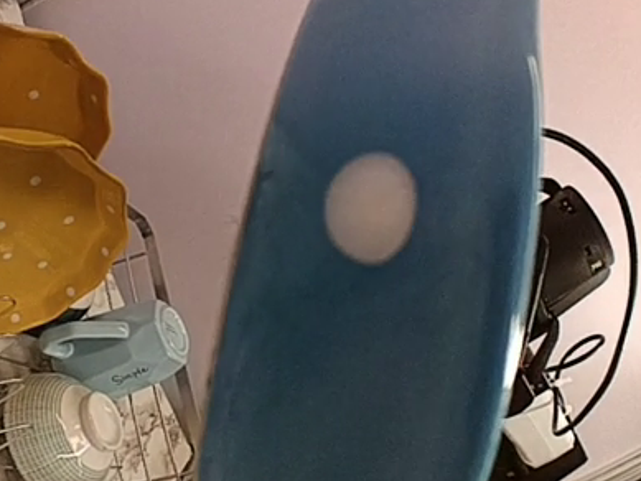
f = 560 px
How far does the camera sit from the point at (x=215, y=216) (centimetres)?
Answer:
73 centimetres.
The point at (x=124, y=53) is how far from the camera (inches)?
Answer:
28 inches.
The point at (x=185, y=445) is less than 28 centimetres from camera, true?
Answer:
No.
